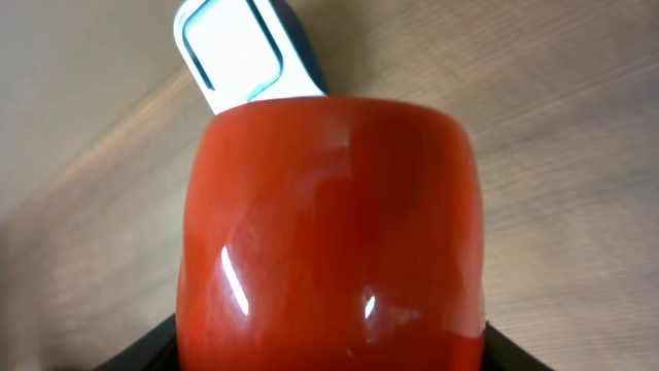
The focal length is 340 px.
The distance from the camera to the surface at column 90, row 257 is 0.489 meters.
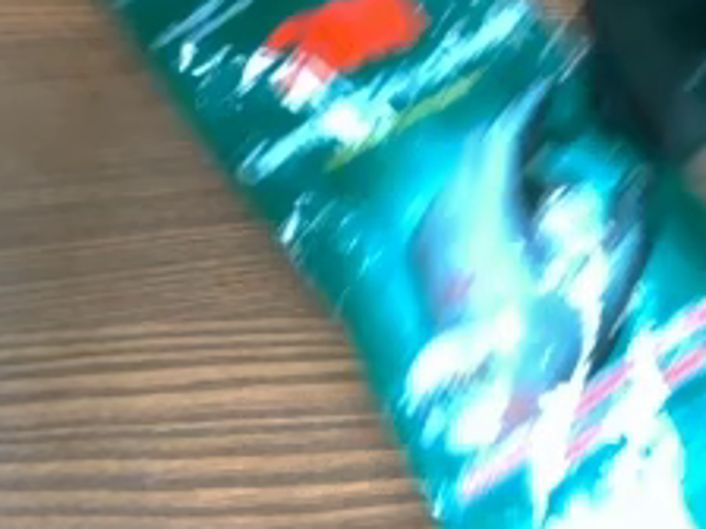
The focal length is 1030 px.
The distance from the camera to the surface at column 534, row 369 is 0.312 meters.
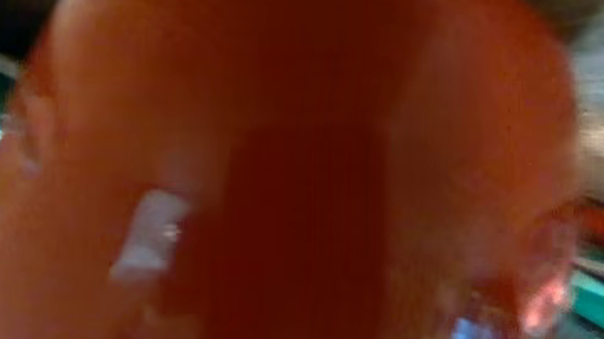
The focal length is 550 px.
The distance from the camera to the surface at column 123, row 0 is 0.054 meters.
